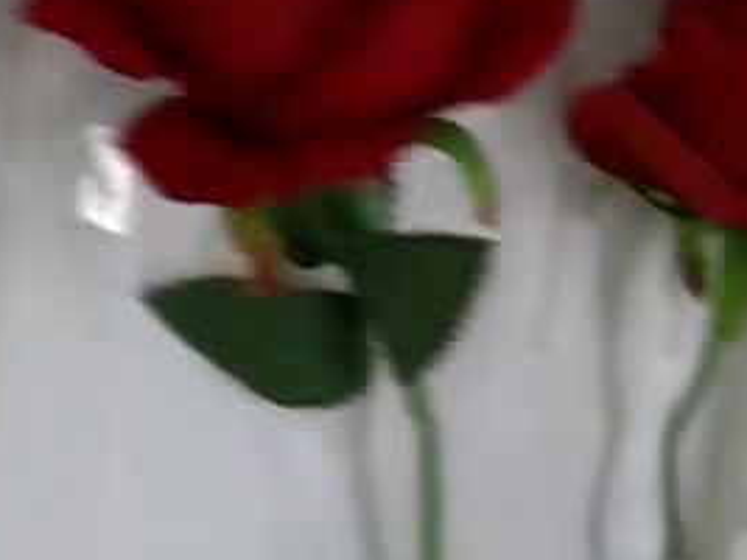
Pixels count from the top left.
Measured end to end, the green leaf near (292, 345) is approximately 0.045 metres.
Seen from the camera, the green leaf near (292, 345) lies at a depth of 0.248 metres.
